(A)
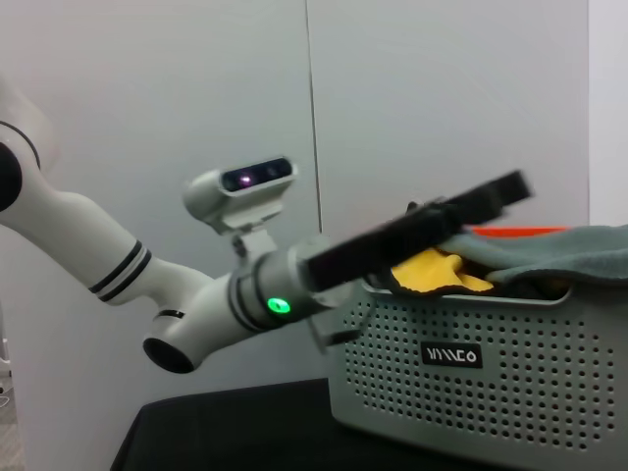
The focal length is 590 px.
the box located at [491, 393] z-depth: 20.4 in
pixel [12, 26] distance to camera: 27.1 in
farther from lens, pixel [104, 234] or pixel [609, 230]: pixel [609, 230]
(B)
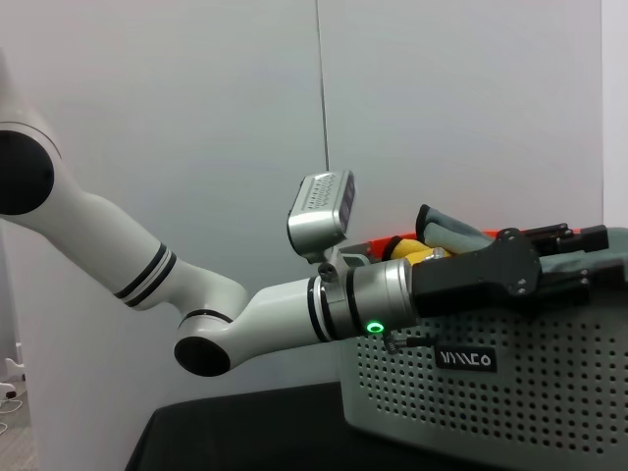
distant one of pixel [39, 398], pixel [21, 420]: pixel [21, 420]
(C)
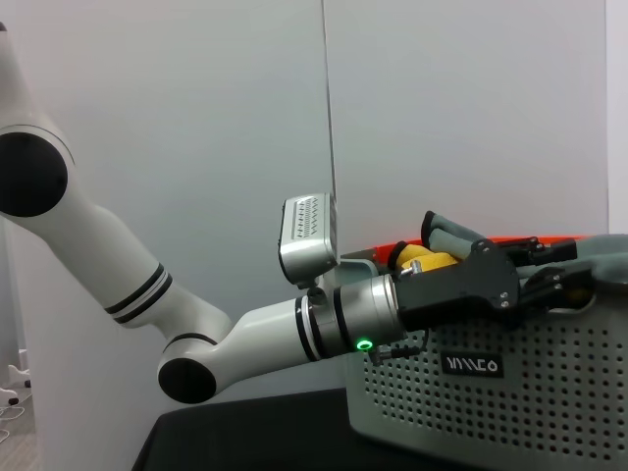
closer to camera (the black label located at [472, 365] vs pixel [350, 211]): the black label located at [472, 365]
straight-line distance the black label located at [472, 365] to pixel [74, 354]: 19.0 in
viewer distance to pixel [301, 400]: 29.4 in
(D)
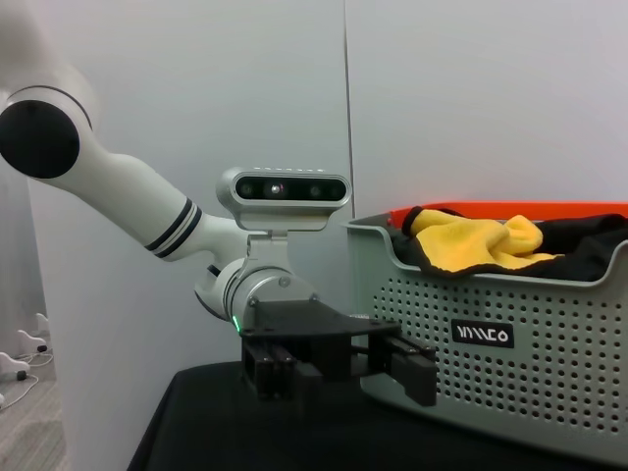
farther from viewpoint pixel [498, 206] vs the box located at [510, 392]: pixel [498, 206]
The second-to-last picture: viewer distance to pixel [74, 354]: 28.9 in
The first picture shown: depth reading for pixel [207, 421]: 26.9 in
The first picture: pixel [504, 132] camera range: 31.5 in
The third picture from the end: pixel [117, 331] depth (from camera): 29.1 in
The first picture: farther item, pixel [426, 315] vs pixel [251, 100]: pixel [251, 100]
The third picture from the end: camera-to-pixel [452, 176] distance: 30.9 in
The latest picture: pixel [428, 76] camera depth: 29.1 in
